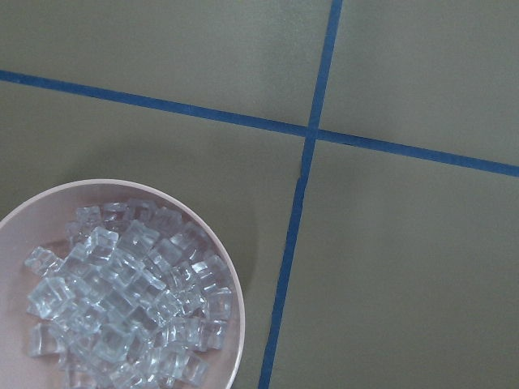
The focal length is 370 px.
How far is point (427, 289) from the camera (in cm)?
35.4
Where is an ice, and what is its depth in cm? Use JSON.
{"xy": [44, 262], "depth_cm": 30.9}
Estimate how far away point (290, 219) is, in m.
0.36
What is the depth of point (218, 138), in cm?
35.9
